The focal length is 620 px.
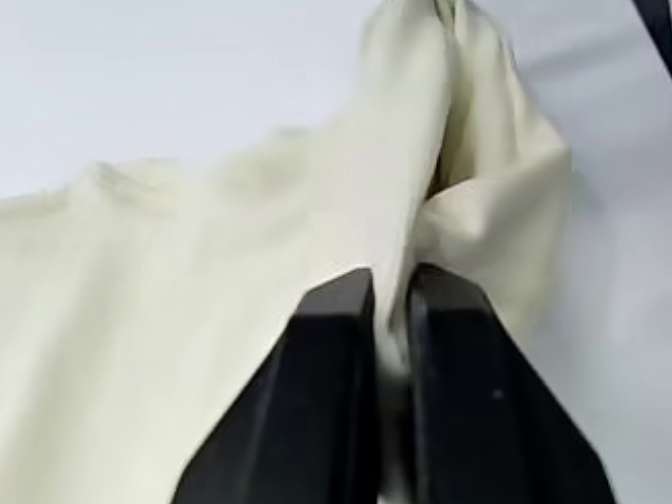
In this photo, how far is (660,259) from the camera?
19.9 cm

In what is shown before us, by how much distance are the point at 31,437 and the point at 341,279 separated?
20.9 cm

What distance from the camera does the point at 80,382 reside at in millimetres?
258

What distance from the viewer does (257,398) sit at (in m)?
0.069

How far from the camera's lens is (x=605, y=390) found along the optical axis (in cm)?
18.0

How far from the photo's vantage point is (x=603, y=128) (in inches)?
9.62

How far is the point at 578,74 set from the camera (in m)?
0.270

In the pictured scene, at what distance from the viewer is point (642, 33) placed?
0.877ft

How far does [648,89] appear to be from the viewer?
246mm

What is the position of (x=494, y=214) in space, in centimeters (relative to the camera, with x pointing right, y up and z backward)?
(3.1, 0.8, -11.9)

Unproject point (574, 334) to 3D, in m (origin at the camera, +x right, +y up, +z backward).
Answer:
(0.079, -0.028, -0.196)

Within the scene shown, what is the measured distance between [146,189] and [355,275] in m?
0.254

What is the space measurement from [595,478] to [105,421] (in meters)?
0.219

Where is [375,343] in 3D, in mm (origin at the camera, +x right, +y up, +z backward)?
(5, -12, -79)

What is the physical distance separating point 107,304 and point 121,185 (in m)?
0.072

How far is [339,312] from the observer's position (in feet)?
0.249
